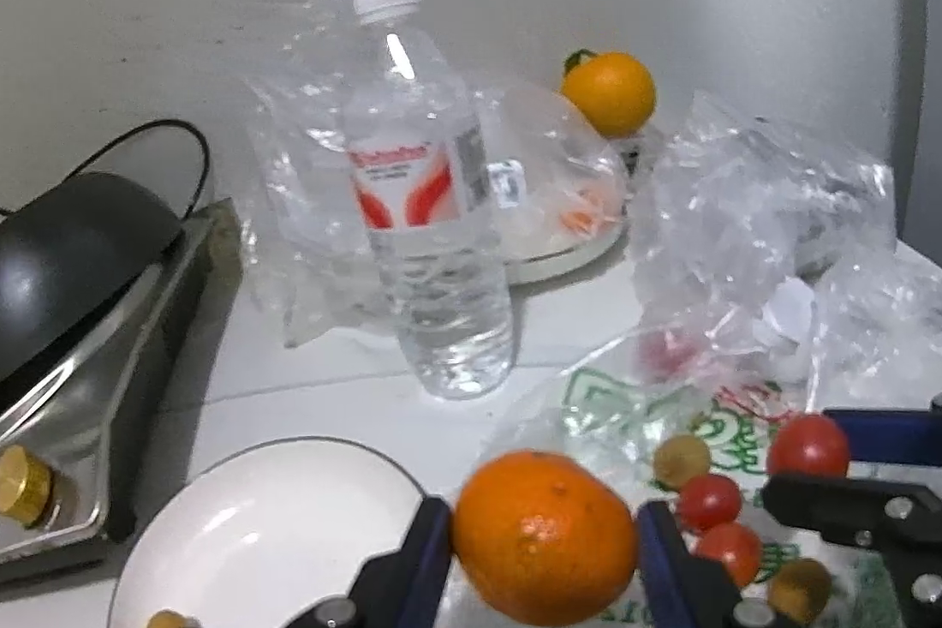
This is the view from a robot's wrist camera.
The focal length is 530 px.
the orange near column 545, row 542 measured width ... 4 cm
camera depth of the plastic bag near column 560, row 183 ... 36 cm
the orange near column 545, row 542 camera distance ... 10 cm
